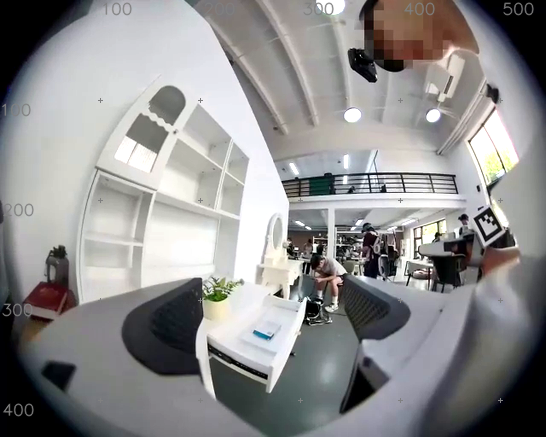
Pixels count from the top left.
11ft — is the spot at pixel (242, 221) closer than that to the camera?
yes
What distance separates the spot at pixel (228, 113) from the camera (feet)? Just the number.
3.8
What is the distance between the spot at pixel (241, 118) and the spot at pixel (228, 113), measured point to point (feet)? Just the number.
0.8
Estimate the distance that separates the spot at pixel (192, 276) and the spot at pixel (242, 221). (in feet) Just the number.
2.6
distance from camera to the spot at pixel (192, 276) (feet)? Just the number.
2.8
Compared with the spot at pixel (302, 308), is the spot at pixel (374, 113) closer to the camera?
no
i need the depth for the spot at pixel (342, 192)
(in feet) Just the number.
15.2
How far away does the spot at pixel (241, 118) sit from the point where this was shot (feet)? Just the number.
4.5
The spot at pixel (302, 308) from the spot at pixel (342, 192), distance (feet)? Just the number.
16.0
